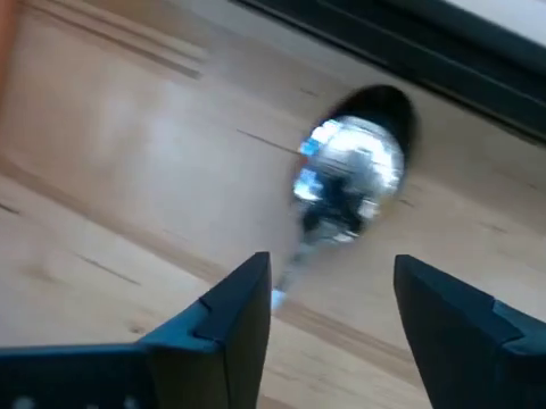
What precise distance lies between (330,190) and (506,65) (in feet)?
0.202

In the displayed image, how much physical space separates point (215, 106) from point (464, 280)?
105 mm

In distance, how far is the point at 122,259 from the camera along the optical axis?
14.9cm

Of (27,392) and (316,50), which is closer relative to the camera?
(27,392)

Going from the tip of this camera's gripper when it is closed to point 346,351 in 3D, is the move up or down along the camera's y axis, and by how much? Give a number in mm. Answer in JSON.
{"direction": "down", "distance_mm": 36}

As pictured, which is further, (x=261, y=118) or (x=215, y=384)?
(x=261, y=118)

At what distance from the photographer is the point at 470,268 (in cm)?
11.9

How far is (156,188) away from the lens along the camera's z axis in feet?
0.461

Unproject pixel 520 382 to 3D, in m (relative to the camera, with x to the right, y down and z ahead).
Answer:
(0.037, 0.027, 0.052)

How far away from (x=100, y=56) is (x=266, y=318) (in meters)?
0.109

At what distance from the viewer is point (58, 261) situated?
156mm

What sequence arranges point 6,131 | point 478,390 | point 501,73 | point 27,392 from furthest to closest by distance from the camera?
point 6,131
point 501,73
point 478,390
point 27,392

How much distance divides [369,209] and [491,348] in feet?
0.225

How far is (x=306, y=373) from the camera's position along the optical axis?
140 mm

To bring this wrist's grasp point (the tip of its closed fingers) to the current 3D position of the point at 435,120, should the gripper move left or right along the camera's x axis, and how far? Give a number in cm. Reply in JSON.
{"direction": "right", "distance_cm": 3.1}

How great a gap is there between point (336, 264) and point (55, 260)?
0.371 feet

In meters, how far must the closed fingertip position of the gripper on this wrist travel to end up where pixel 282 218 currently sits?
0.032

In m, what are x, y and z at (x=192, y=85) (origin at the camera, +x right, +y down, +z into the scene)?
(-0.027, -0.041, 0.130)

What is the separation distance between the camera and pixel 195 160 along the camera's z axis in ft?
0.443

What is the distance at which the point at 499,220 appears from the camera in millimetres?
115

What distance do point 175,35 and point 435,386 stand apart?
0.425 ft

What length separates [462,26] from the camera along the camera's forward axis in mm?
94

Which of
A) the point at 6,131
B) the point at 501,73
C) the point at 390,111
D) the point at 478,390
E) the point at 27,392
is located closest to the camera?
the point at 27,392

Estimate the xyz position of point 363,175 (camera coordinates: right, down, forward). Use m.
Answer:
(0.030, -0.010, 0.119)

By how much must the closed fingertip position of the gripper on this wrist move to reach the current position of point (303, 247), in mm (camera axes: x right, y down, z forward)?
(-10, -3, 24)

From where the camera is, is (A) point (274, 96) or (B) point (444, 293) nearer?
(B) point (444, 293)

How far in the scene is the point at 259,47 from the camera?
0.402ft
